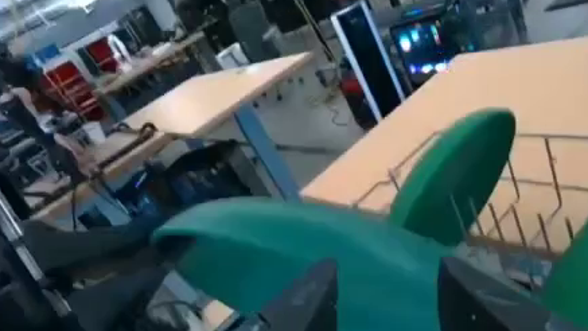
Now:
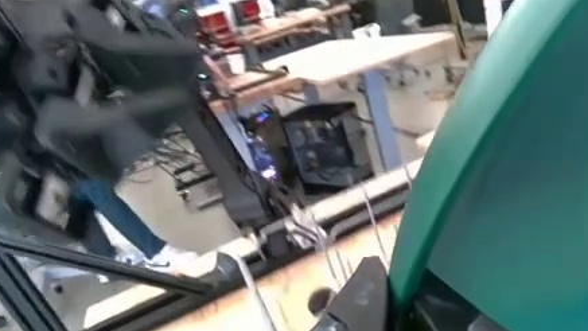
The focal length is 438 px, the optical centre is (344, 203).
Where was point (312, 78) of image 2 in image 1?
[181, 132]
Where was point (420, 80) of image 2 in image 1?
[296, 89]
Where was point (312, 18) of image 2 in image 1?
[169, 53]
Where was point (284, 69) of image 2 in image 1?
[150, 127]
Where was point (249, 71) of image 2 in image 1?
[114, 135]
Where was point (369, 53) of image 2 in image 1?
[234, 87]
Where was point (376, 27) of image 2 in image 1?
[237, 47]
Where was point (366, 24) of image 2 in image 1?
[227, 46]
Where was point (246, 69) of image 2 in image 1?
[110, 133]
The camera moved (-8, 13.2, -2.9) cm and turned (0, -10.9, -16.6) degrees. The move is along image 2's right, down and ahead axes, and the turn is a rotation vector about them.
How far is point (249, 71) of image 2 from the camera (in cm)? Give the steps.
Match in image 1: (114, 135)
Lens distortion: small
Corrected for the turn = (114, 135) rotated by (0, 10.9, 16.6) degrees = (237, 93)
Disparity in y = 93 - 71 = 22 px
Pixels from centre = 93 - 203 = -110 px
Depth = (focal length * move down - pixels from centre * move ahead) / disparity = (438 * 13.2 - (-110) * (-2.9)) / 22 = (5781.6 - 319) / 22 = 5462.6 / 22 = 248.3 cm
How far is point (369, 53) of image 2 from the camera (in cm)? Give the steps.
Match in image 1: (234, 87)
Lens distortion: small
Corrected for the turn = (234, 87) rotated by (0, 10.9, 16.6) degrees = (355, 75)
Disparity in y = 75 - 53 = 22 px
Pixels from centre = 75 - 203 = -128 px
Depth = (focal length * move down - pixels from centre * move ahead) / disparity = (438 * 13.2 - (-128) * (-2.9)) / 22 = (5781.6 - 371.2) / 22 = 5410.4 / 22 = 245.9 cm
